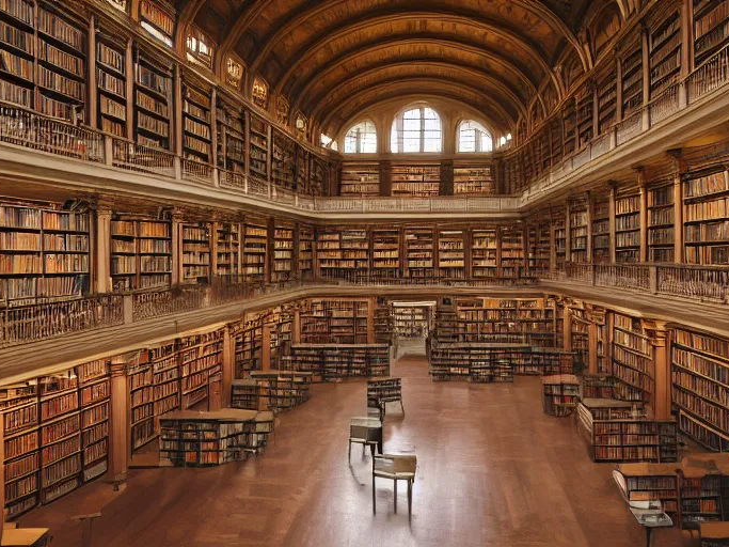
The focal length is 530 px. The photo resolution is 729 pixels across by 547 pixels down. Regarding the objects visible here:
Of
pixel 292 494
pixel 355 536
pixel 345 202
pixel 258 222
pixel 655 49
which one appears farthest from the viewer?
pixel 345 202

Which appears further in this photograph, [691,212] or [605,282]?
[605,282]

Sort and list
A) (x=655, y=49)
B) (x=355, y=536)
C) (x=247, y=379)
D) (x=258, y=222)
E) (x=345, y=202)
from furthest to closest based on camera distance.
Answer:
1. (x=345, y=202)
2. (x=258, y=222)
3. (x=247, y=379)
4. (x=655, y=49)
5. (x=355, y=536)

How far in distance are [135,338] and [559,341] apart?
981cm

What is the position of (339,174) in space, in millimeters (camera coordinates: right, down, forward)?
(-836, -3385, 18243)

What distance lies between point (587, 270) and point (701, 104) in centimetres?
461

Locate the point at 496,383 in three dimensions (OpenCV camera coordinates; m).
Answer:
(2.79, 2.31, 11.14)

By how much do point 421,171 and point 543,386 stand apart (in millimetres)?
10431

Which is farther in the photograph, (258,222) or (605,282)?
(258,222)

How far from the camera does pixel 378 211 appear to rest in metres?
15.2

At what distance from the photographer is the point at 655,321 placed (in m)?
7.00

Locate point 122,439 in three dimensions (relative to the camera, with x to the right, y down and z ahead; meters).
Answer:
(-3.01, 2.06, 6.68)

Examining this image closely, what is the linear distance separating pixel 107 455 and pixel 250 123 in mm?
8062

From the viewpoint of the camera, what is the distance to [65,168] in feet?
19.8

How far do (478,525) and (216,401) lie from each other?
5579 millimetres

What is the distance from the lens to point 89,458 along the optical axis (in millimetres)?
6668

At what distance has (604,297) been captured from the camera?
838 centimetres

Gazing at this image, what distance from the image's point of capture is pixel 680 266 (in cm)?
611

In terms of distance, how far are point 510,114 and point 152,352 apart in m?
13.3

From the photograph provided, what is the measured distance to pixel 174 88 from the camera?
935 centimetres

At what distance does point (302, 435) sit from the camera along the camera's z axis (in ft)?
26.3

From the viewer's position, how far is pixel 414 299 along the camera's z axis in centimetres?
1485

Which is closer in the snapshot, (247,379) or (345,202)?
(247,379)
